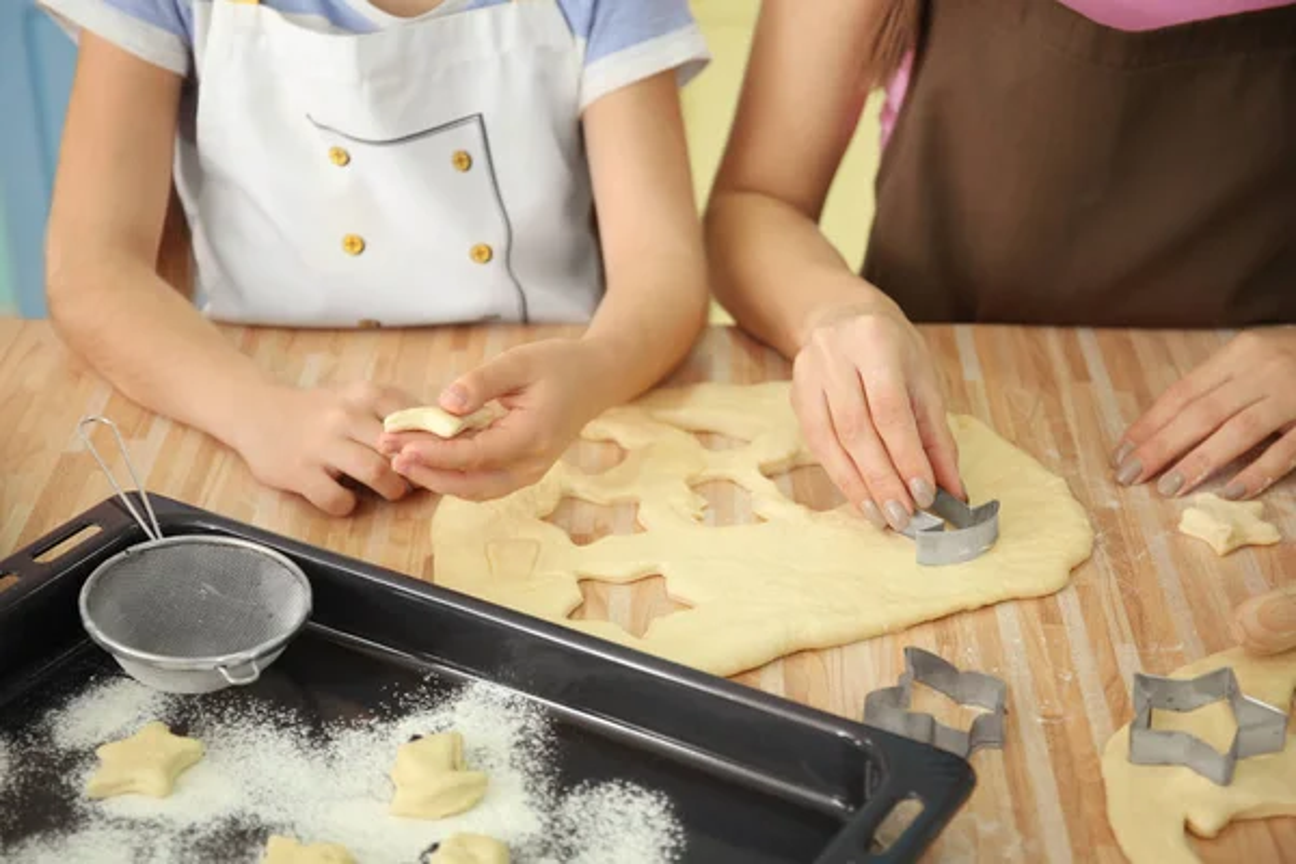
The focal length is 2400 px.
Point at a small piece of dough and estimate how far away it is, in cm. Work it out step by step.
Location: (439, 420)
Endpoints: (383, 424), (502, 413)
Size in the image = √((502 - 383)² + (424 - 413)²) = 120 px
Real size ≈ 6.6 cm
Depth = focal length · real size / size in the image = 2400 · 6.6 / 120 = 132.0 cm
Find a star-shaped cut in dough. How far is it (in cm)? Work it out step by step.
Location: (143, 763)
Endpoints: (87, 785), (201, 744)
Size in the image = √((201 - 87)² + (785 - 744)²) = 121 px
Real size ≈ 5.9 cm
Depth = focal length · real size / size in the image = 2400 · 5.9 / 121 = 117.0 cm
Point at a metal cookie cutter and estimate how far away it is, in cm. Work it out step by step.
Location: (1189, 746)
Endpoints: (1135, 718), (1286, 733)
Size in the image = √((1286 - 1135)² + (733 - 718)²) = 152 px
Real size ≈ 7.7 cm
Depth = focal length · real size / size in the image = 2400 · 7.7 / 152 = 121.6 cm
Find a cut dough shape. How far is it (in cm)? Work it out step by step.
Location: (750, 564)
Endpoints: (433, 532), (1087, 538)
Size in the image = √((1087 - 433)² + (538 - 532)²) = 654 px
Real size ≈ 37.5 cm
Depth = focal length · real size / size in the image = 2400 · 37.5 / 654 = 137.6 cm
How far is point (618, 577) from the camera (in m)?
1.360
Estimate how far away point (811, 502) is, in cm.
144.9
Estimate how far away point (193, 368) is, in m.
1.495
